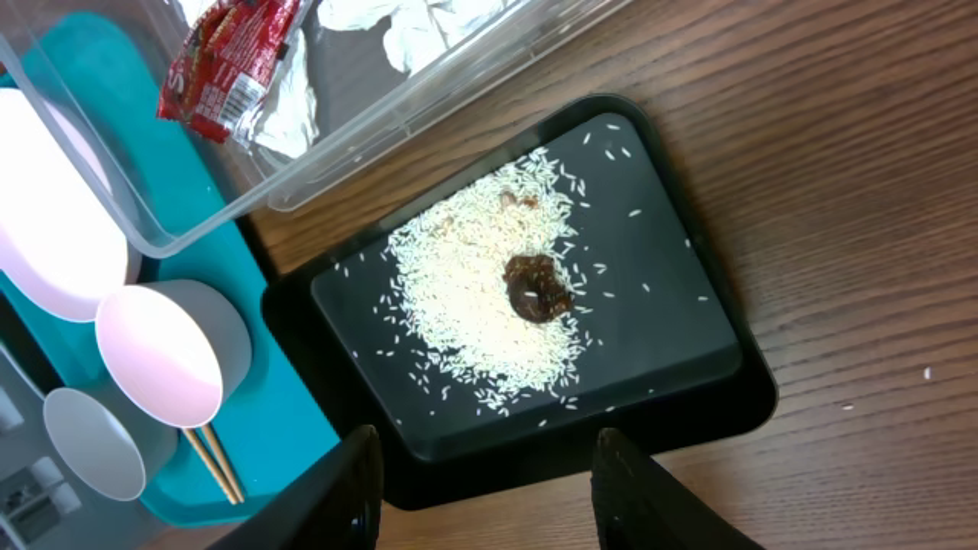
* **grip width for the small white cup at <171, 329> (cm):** 11.5
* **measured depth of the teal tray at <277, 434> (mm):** 428
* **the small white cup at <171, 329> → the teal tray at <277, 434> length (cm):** 12.4
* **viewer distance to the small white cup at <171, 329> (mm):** 388
